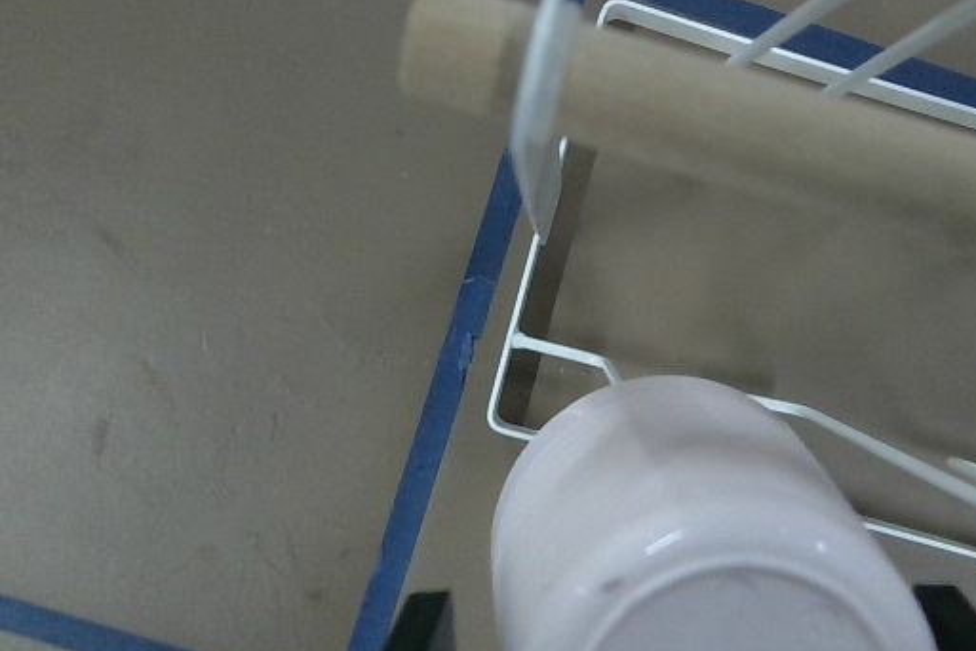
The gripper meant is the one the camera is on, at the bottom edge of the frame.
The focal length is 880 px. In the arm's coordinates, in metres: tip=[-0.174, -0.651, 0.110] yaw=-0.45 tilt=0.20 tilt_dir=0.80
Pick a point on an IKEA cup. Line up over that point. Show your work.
IKEA cup: pixel (704, 604)
Spot straight below the gripper: (677, 619)
Gap right in the picture ≈ -0.003 m
Gap up in the picture ≈ 0.015 m
Picture right, in the arm's axes = (cos(yaw), sin(yaw)) = (cos(-0.45), sin(-0.45)) = (0.900, -0.435)
Picture up, in the arm's axes = (-sin(yaw), cos(yaw)) = (0.435, 0.900)
Move = gap right · picture right + gap up · picture up = -0.003 · (0.900, -0.435) + 0.015 · (0.435, 0.900) = (0.004, 0.015) m
Target = tip + move = (-0.174, -0.651) + (0.004, 0.015) = (-0.170, -0.636) m
Distance to move = √(0.004² + 0.015²) = 0.016 m
Lined up to begin with (within 0.02 m)? 0.016 < 0.02, so yes
